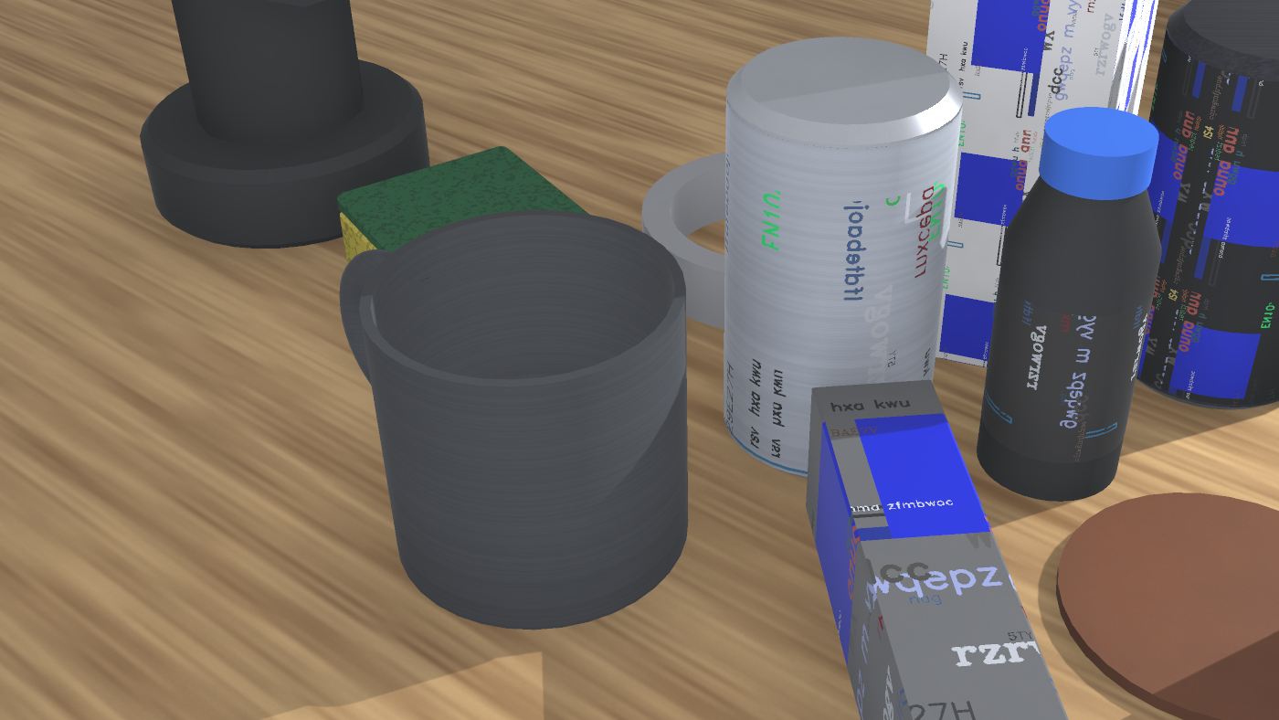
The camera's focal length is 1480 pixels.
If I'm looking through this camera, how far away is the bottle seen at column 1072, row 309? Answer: Around 16.2 inches.
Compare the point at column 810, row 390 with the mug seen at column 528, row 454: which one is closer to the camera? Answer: The mug seen at column 528, row 454.
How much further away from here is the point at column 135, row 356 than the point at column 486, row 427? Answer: Around 6.1 inches.
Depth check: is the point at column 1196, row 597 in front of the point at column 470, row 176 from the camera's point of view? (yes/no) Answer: Yes.
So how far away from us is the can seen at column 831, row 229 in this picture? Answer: Around 15.9 inches.
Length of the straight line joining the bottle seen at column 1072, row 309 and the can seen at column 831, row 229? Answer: Around 2.8 inches.
